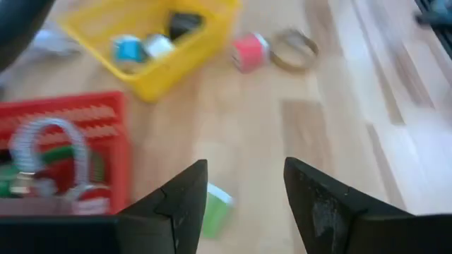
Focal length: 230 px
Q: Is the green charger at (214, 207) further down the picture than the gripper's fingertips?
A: yes
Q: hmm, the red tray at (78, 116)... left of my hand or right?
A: left
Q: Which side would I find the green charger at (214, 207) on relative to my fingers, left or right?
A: left
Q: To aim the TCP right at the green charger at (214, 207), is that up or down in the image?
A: down
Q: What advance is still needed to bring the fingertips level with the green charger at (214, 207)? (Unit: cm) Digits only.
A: 4.2
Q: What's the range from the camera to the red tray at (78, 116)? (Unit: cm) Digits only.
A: 18.7
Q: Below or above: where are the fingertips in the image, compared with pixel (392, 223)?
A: above
